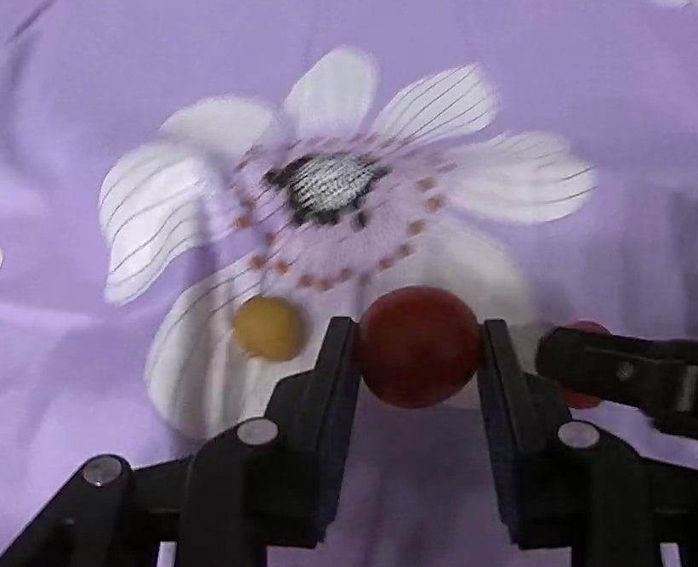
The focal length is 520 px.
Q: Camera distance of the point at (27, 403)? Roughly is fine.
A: 19 centimetres
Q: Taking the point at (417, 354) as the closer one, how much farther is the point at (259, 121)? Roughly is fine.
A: 16 centimetres
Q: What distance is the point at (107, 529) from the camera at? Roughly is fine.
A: 6 centimetres
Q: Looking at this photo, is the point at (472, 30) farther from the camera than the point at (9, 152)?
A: yep
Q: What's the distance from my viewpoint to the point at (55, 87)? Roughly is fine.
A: 29 centimetres
